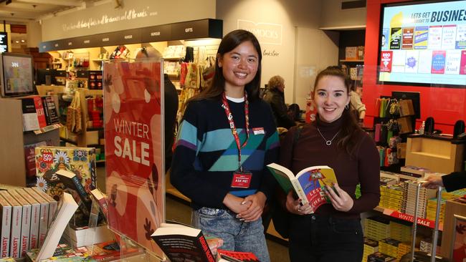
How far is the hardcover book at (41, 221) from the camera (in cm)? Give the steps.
Opposite edges: (27, 187), (40, 247)
Real size: about 25.3 cm
Size in pixels = sqrt((40 - 27)^2 + (247 - 187)^2) = 61 px
Focal length: about 430 px
Distance from the camera = focal length * real size / size in pixels = 430 * 25.3 / 61 = 178.3 cm
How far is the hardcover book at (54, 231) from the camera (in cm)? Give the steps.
Opposite edges: (67, 192), (39, 261)
Real size: about 27.3 cm
Size in pixels = sqrt((67 - 39)^2 + (261 - 192)^2) = 74 px
Distance from the camera = focal length * real size / size in pixels = 430 * 27.3 / 74 = 158.6 cm
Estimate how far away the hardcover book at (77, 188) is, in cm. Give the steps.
Opposite edges: (59, 169), (90, 213)
Real size: about 23.5 cm
Size in pixels = sqrt((90 - 59)^2 + (213 - 169)^2) = 54 px
Distance from the camera = focal length * real size / size in pixels = 430 * 23.5 / 54 = 187.1 cm
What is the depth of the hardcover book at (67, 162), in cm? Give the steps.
Opposite edges: (35, 172), (96, 172)
Real size: about 31.1 cm
Size in pixels = 96 - 35 = 61 px
Distance from the camera = focal length * real size / size in pixels = 430 * 31.1 / 61 = 219.2 cm
